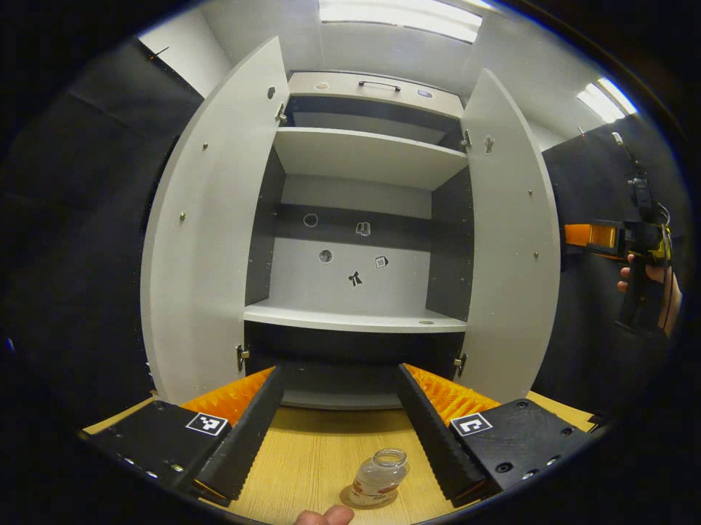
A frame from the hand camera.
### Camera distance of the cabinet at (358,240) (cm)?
66.6

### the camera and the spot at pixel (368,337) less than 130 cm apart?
Yep

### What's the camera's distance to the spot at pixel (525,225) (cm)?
29.0

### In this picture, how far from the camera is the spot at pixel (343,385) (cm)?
49.0

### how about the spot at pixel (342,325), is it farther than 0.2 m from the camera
Yep

